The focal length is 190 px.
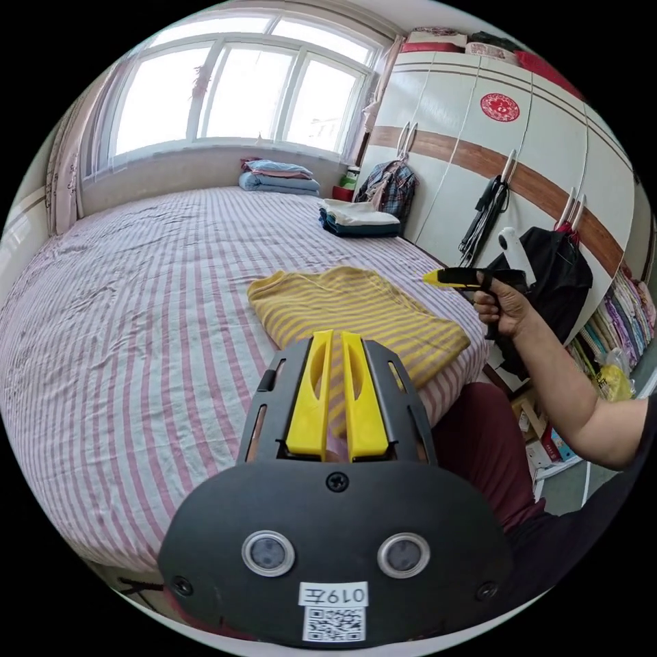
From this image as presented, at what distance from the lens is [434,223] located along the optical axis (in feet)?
4.600

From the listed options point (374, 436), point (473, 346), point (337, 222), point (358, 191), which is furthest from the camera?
point (358, 191)

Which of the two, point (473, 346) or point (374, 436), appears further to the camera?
point (473, 346)

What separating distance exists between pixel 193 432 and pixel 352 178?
8.926ft

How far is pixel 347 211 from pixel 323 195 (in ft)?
5.360

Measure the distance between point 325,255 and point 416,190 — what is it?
153.4 centimetres

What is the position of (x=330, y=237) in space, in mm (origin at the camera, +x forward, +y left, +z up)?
(783, 1, 411)

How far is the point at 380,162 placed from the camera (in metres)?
1.569

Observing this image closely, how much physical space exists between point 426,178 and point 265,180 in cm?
139.4

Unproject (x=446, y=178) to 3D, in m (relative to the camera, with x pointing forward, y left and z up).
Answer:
(1.137, -0.976, 1.286)

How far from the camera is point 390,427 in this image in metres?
0.068

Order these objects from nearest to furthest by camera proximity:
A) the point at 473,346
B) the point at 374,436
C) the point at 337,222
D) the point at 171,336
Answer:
the point at 374,436
the point at 171,336
the point at 473,346
the point at 337,222

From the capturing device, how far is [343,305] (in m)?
0.378

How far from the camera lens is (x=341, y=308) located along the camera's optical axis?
36.8 cm

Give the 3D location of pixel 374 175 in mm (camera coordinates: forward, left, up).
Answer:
(1523, -429, 1557)

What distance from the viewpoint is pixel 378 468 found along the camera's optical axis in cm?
4.9

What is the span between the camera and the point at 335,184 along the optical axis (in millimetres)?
2041

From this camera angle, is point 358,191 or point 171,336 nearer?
point 171,336

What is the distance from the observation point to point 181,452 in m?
0.170

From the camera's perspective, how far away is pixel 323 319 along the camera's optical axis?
0.315 meters

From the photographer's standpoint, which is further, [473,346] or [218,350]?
[473,346]

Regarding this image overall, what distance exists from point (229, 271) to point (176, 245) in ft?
1.011

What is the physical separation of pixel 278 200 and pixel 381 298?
1.109m
